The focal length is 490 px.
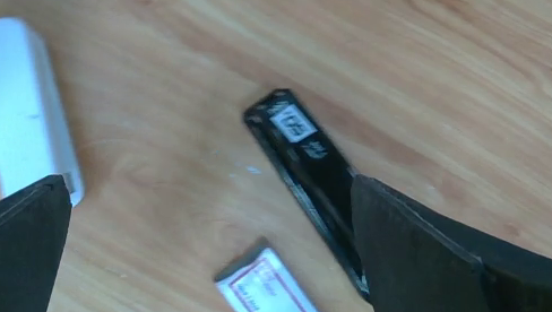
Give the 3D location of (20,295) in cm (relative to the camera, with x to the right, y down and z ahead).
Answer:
(-5.8, 3.2, 10.5)

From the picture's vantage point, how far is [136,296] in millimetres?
287

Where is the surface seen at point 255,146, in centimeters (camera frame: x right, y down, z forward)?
(-1.4, -0.6, 29.9)

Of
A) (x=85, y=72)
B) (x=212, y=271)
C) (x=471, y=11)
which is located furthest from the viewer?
(x=471, y=11)

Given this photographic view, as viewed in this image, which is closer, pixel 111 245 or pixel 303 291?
pixel 111 245

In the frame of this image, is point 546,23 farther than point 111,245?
Yes

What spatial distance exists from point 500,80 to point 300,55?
5.29 inches

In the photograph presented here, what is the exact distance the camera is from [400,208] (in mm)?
115

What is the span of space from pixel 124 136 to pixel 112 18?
0.070m

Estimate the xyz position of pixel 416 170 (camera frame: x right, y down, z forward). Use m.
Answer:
(0.088, 0.008, 0.324)

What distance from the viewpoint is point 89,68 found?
0.896ft

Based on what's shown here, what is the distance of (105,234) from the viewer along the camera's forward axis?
28.1cm

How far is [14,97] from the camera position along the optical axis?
0.220 metres

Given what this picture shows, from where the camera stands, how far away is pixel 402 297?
114mm

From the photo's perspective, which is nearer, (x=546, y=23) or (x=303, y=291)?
(x=303, y=291)

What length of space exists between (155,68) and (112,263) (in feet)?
0.393

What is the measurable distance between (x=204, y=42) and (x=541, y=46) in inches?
8.75

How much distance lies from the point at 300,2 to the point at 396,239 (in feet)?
0.710

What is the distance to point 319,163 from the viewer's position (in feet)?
0.855

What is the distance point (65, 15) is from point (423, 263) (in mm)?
248

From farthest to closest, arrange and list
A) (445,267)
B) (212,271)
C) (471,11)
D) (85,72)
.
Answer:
(471,11) → (212,271) → (85,72) → (445,267)

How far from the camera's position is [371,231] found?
134 millimetres

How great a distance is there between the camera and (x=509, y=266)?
0.083m
